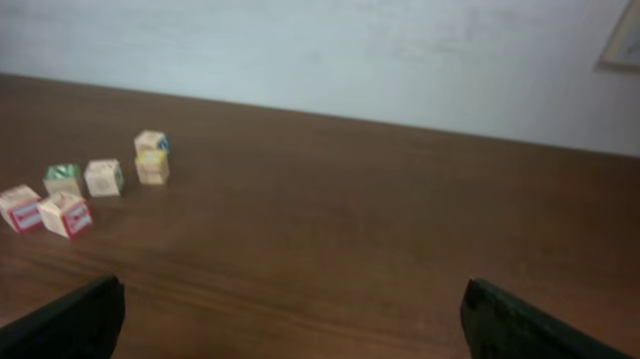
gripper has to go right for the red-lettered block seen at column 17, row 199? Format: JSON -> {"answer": false}
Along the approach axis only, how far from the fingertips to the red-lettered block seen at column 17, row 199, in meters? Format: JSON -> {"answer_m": 0.223}
